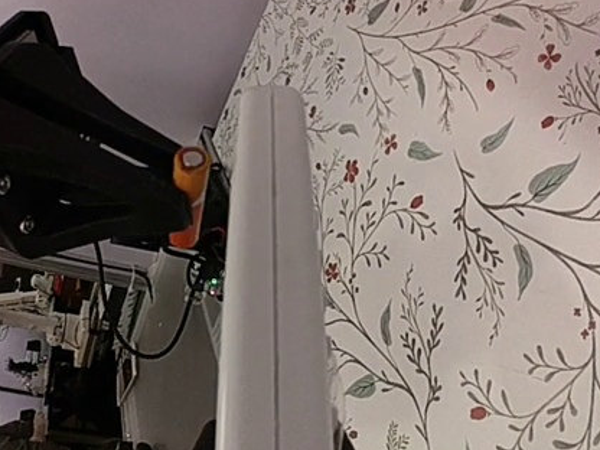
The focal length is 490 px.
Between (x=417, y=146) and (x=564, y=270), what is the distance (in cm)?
13.6

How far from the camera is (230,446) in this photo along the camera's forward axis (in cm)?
6.1

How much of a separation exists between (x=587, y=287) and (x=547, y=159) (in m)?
0.07

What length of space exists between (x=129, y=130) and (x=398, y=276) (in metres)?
0.20

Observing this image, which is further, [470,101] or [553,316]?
[470,101]

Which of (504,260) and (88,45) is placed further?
(88,45)

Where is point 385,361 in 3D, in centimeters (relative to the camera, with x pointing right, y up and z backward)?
(5.4, -8.5, -29.6)

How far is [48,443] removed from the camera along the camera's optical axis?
8.291ft

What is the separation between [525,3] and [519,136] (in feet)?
0.26

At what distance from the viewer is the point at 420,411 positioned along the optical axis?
262 millimetres

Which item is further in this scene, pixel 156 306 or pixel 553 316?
pixel 156 306

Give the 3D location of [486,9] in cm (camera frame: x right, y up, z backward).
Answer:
(11.7, 13.0, -26.8)

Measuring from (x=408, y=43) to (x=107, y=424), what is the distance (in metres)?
3.83

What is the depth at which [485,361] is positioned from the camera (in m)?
0.23

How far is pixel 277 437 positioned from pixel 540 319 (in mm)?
187

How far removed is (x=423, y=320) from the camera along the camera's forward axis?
276 millimetres

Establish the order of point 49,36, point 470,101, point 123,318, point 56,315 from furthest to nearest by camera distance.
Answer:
point 56,315 > point 123,318 > point 470,101 > point 49,36

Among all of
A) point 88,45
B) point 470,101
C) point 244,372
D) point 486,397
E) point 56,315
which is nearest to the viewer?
point 244,372

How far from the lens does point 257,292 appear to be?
0.252 ft

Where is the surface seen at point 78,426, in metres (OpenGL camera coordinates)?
(-1.677, -1.590, -3.341)

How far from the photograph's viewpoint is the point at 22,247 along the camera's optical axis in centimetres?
15.6

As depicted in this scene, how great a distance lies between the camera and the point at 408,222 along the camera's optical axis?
1.000ft

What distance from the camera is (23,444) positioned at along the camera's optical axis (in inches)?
93.72
